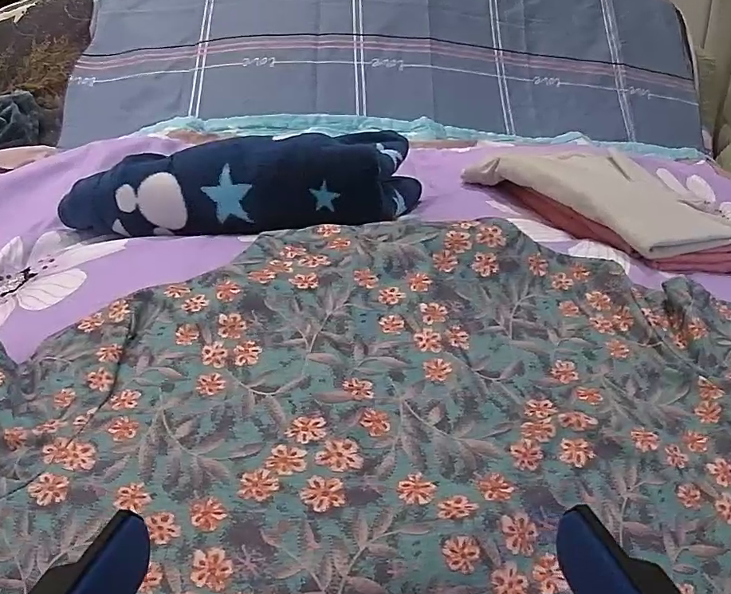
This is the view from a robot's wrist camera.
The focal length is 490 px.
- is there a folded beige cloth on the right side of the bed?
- yes, there is
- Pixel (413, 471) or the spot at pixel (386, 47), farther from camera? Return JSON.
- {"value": "spot at pixel (386, 47)"}
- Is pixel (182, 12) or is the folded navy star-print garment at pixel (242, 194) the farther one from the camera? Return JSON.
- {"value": "pixel (182, 12)"}
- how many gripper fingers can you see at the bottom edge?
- two
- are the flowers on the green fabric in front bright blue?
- no, they're orange
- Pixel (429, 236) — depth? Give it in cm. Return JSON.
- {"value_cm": 36.7}
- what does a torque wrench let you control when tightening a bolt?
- how much torque is applied
